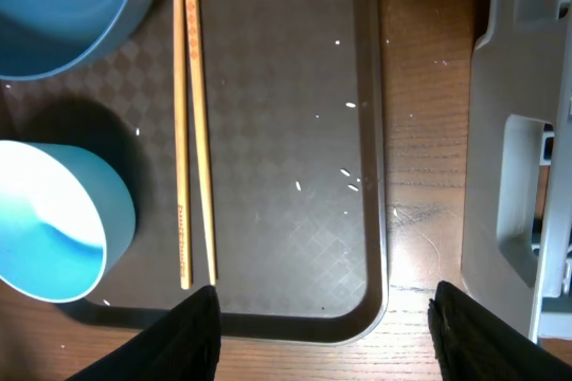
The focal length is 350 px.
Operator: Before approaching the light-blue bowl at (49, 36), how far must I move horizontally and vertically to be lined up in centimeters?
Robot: Left: 18.7 cm, then up: 6.9 cm
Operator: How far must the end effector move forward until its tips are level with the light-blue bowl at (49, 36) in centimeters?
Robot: 18.2 cm
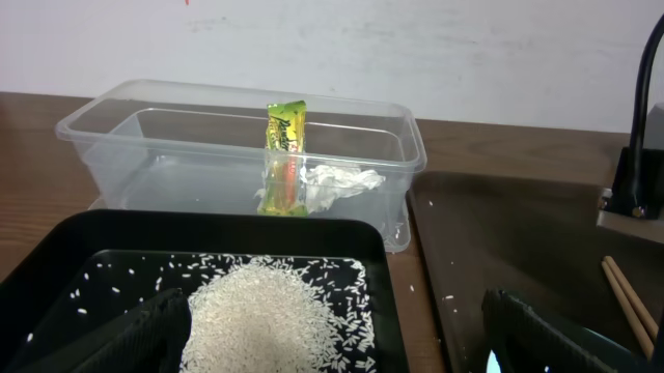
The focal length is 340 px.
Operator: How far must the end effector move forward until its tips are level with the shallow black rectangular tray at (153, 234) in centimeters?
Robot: 18.1 cm
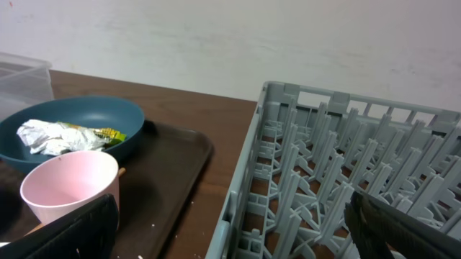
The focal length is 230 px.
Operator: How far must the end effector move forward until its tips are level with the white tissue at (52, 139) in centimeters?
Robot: 23.4 cm
